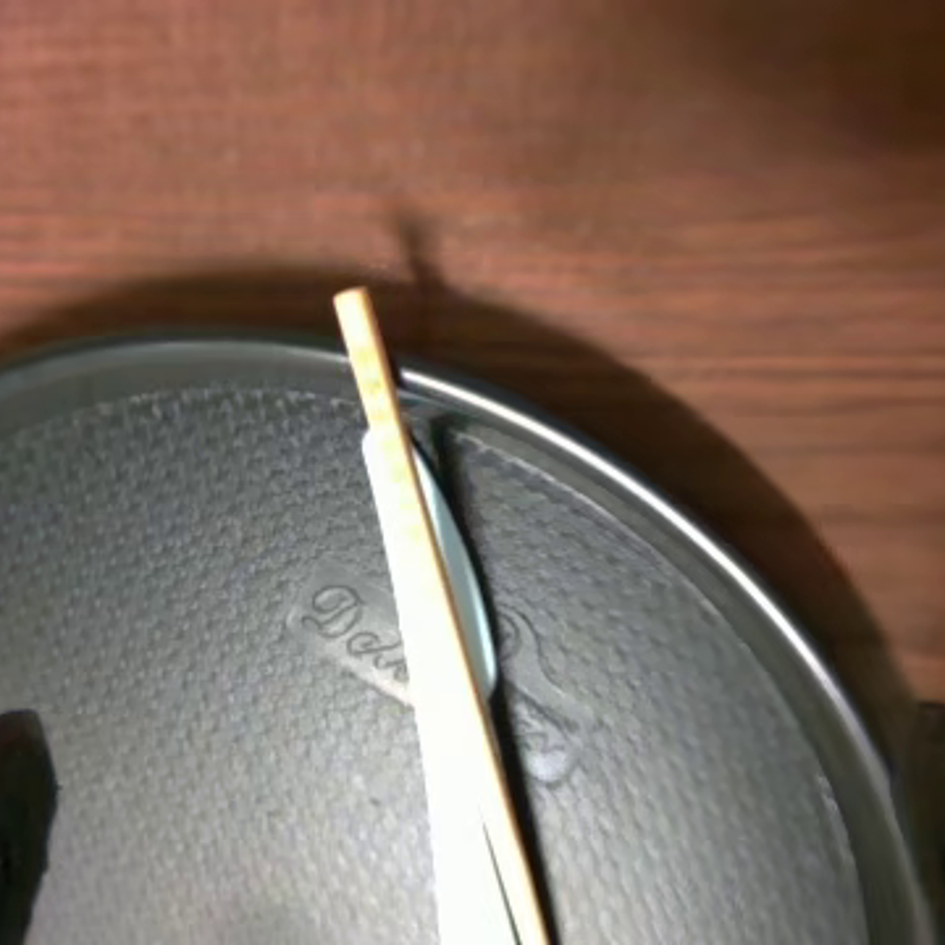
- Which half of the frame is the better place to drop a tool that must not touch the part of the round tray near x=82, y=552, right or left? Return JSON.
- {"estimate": "right"}
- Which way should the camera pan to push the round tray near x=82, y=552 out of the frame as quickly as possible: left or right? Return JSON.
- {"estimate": "right"}
